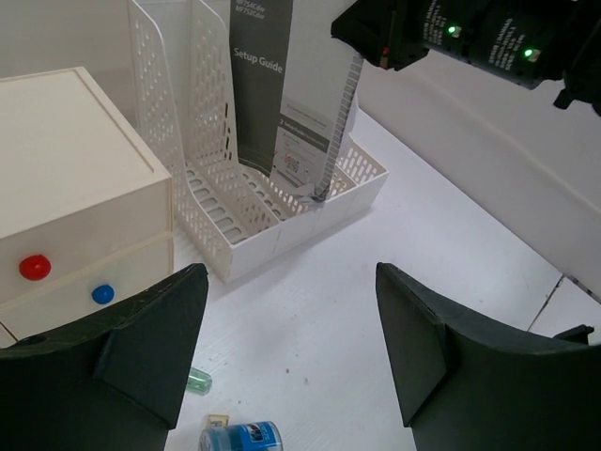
Relative to the red knob at (34, 268), the blue knob at (103, 295) is, in the camera's directions, 1 cm to the right, 3 cm down and 8 cm forward.
Vertical direction in the photo, the blue knob at (103, 295) to the drawer box at (86, 188): up.
Decreasing the gripper's distance from the drawer box at (86, 188) requires a lateral move to the left.
